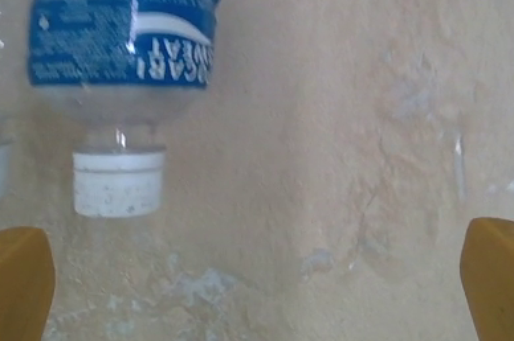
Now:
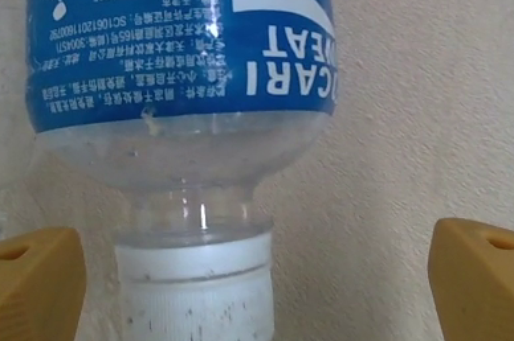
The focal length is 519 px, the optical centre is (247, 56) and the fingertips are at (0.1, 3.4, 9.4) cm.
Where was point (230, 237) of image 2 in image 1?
[134, 152]
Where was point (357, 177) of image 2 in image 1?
[234, 126]
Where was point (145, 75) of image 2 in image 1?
[85, 64]
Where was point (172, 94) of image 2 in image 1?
[98, 75]
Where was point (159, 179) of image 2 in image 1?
[94, 117]
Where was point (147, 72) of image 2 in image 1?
[86, 62]
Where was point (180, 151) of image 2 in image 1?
[103, 104]
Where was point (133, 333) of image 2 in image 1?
[77, 197]
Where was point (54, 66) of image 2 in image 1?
[39, 52]
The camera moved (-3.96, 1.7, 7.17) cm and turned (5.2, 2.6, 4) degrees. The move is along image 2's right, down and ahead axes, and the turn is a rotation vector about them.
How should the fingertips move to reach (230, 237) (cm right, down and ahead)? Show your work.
In image 1: (134, 152)
Lens distortion: small
Without the rotation = (134, 152) rotated by (-5.2, -2.6, -4) degrees = (115, 212)
Disparity in x = 115 - 230 = -115 px
Pixels from centre = 115 - 247 = -132 px
Depth = (focal length * move right - pixels from centre * move ahead) / disparity = (519 * (-3.96) - (-132) * 7.17) / (-115) = (-2055.24 - (-946.44)) / (-115) = -1108.8 / (-115) = 9.6 cm
Right of the camera = (x - centre x) * depth / focal length = (230 - 247) * 9.6 / 519 = -0.3 cm
Down from the camera = (y - centre y) * depth / focal length = (237 - 56) * 9.6 / 519 = 3.3 cm
From the fingertips = (right, down, depth) - fingertips = (-0.3, 3.3, 9.6) - (0.1, 3.4, 9.4) = (-0.4, -0.1, 0.2) cm
Between the fingers? yes
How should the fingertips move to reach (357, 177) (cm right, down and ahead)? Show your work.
In image 1: (234, 126)
Lens distortion: small
Without the rotation = (234, 126) rotated by (-5.2, -2.6, -4) degrees = (217, 176)
Disparity in x = 217 - 357 = -140 px
Pixels from centre = 217 - 247 = -30 px
Depth = (focal length * move right - pixels from centre * move ahead) / disparity = (519 * (-3.96) - (-30) * 7.17) / (-140) = (-2055.24 - (-215.1)) / (-140) = -1840.14 / (-140) = 13.1 cm
Right of the camera = (x - centre x) * depth / focal length = (357 - 247) * 13.1 / 519 = 2.8 cm
Down from the camera = (y - centre y) * depth / focal length = (177 - 56) * 13.1 / 519 = 3.1 cm
From the fingertips = (right, down, depth) - fingertips = (2.8, 3.1, 13.1) - (0.1, 3.4, 9.4) = (2.7, -0.3, 3.7) cm
Between the fingers? no
